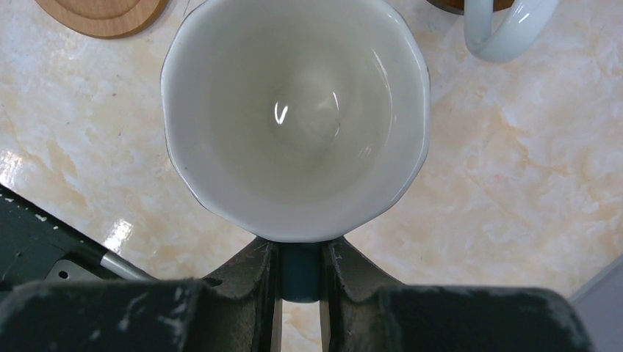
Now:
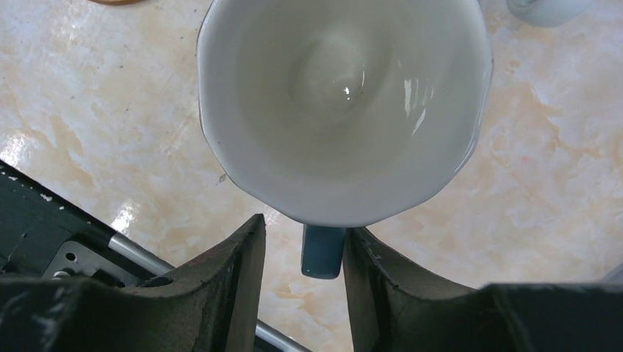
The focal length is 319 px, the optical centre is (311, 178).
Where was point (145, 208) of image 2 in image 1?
[137, 227]
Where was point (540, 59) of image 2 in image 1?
[506, 84]
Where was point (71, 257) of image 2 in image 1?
[64, 275]
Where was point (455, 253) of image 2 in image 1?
[435, 267]
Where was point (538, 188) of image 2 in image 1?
[511, 204]
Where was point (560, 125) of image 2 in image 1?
[528, 145]
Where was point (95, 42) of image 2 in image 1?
[89, 73]
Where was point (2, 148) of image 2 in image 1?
[0, 171]
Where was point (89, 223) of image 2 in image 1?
[82, 242]
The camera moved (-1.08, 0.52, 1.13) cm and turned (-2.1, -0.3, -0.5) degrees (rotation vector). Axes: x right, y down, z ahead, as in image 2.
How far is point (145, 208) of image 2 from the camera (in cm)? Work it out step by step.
Same point in image 1: (137, 227)
Lens distortion: small
Without the rotation = (137, 227) rotated by (2.1, 0.3, 0.5) degrees = (140, 213)
Parallax in x = 140 − 145 = -5 px, too small to triangulate
Depth ≈ 22.8 cm
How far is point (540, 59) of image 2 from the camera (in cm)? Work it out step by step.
Same point in image 1: (506, 84)
Lens distortion: small
Without the rotation = (506, 84) rotated by (2.1, 0.3, 0.5) degrees = (511, 73)
Parallax in x = 511 − 540 = -29 px
Pixels from centre = 511 − 311 = 200 px
Depth = (focal length × move right − pixels from centre × move ahead) / parallax = (319 × (-1.08) − 200 × 1.13) / (-29) = (-344.52 − 226) / (-29) = -570.52 / (-29) = 19.7 cm
